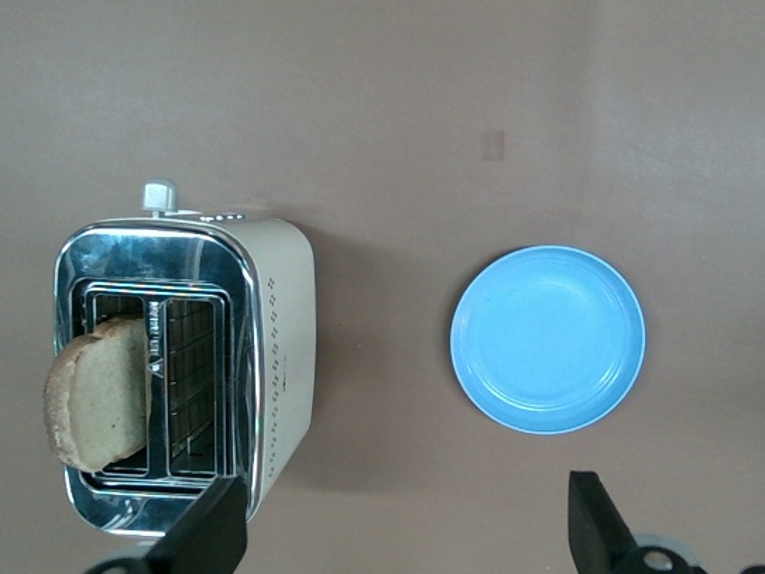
Since the toaster at pixel column 219, row 287 won't move, the bread slice at pixel column 96, row 387 must go to the right in the image to meet it.
compared to the blue plate at pixel column 548, row 322, the toaster at pixel column 219, row 287 is more to the left in this shot.
Considering only the image's vertical axis, the way the toaster at pixel column 219, row 287 lies from the bread slice at pixel column 96, row 387 is up.
Against the bread slice at pixel column 96, row 387, in depth from the camera, the blue plate at pixel column 548, row 322 is farther.
